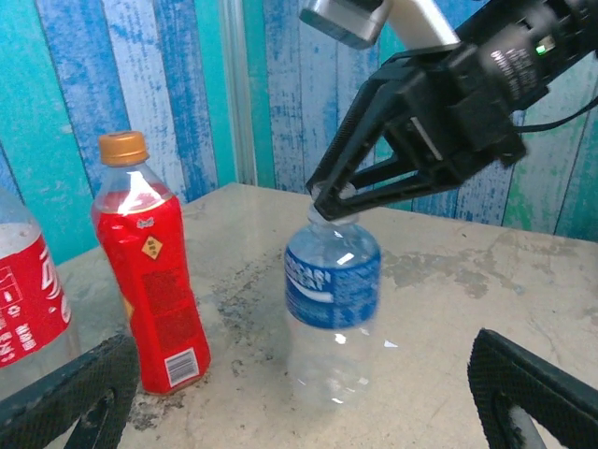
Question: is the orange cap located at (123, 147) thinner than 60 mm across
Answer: yes

